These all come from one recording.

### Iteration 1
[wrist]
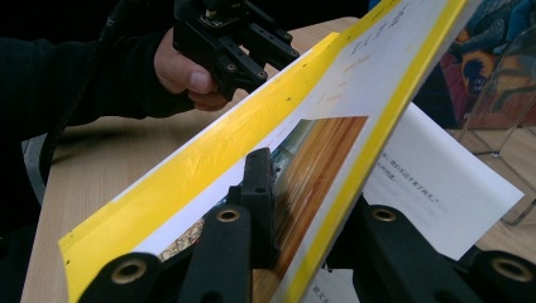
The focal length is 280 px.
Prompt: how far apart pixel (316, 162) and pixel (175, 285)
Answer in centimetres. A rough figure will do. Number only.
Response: 5

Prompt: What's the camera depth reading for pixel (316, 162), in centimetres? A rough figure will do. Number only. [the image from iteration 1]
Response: 8

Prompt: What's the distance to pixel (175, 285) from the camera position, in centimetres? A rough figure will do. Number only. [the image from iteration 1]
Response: 6


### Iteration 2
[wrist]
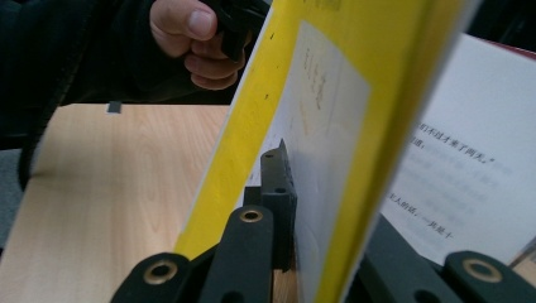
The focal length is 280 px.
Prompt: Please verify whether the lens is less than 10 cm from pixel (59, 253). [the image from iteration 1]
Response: no

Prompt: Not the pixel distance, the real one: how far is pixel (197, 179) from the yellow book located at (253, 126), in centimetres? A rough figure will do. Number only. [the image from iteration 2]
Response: 26


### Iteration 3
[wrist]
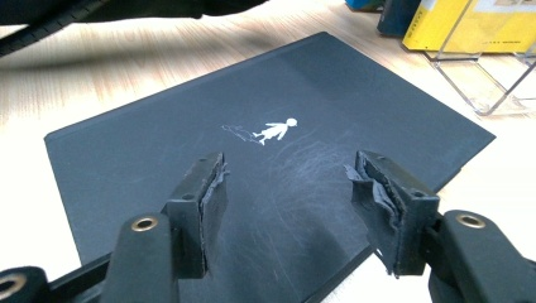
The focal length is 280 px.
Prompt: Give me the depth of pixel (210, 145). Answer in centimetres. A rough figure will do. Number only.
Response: 14

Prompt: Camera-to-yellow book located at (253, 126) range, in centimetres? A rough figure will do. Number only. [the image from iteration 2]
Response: 14


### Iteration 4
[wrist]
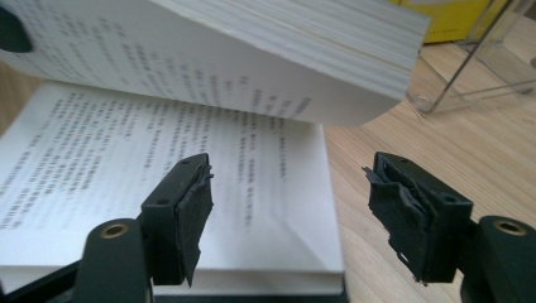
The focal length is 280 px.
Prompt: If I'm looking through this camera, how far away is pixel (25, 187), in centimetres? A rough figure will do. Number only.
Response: 18

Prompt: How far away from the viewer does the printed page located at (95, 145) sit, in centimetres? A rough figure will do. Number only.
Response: 19

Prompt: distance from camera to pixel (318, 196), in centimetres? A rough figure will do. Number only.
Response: 18


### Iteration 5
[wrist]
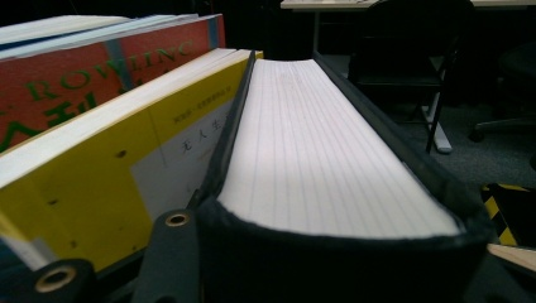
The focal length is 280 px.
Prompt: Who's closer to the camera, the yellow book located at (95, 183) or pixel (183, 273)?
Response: pixel (183, 273)

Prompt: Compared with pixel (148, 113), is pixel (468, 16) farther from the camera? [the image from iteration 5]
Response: yes

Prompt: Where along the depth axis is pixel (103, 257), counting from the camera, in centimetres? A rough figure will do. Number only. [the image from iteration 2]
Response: 26

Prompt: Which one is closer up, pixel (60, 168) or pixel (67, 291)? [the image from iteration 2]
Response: pixel (67, 291)

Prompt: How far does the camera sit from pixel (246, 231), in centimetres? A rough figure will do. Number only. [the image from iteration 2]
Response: 6

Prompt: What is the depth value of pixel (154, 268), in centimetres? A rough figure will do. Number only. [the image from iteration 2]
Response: 6

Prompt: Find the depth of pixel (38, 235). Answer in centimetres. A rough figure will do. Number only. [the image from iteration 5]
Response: 9

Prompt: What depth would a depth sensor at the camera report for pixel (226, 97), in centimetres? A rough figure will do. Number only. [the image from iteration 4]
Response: 16

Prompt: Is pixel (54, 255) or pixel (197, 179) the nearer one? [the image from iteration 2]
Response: pixel (54, 255)

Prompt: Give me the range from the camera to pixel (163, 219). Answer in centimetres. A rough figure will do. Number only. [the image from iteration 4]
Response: 7

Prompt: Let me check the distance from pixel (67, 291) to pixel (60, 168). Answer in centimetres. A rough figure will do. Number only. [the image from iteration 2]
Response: 18

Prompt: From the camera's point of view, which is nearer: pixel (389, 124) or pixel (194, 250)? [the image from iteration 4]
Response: pixel (194, 250)

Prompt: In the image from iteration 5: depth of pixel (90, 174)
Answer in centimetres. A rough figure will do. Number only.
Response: 10

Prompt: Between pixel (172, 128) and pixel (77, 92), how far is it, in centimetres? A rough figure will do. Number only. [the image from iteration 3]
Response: 13

